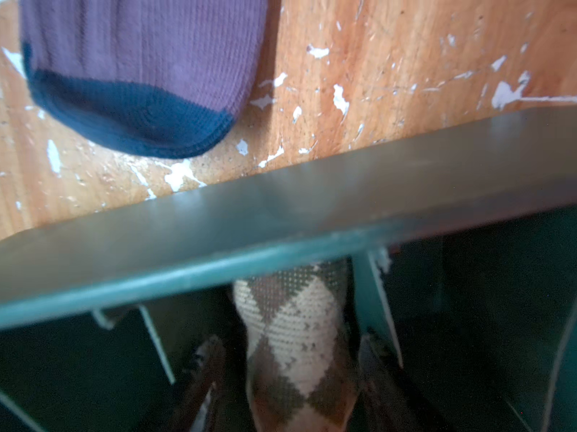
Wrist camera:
| lens-to-beige argyle sock located at [292, 321] distance | 0.083 meters |
| the beige argyle sock located at [292, 321] to the point at [325, 22] dist | 0.109 meters |
| Euclidean the point at [304, 18]–the point at [334, 109] | 0.036 meters |
| the point at [341, 82] depth (from camera) | 0.106 meters |
| distance camera to the point at [403, 77] | 0.105 meters |
| the point at [334, 109] depth value | 0.110 meters |
| dist the point at [290, 68] to the point at [403, 77] | 0.051 meters |
